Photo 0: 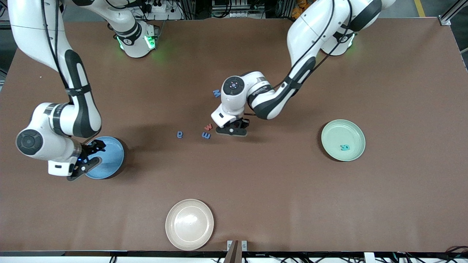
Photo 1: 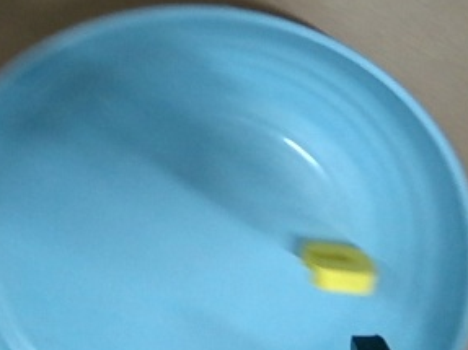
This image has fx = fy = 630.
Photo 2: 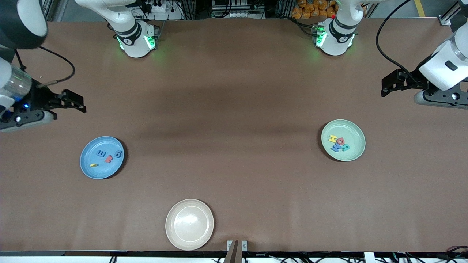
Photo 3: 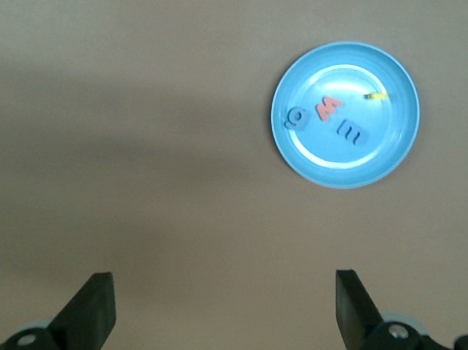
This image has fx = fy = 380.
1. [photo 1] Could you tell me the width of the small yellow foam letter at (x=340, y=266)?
0.024 m
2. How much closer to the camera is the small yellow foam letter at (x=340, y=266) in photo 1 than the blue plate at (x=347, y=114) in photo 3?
0.300 m
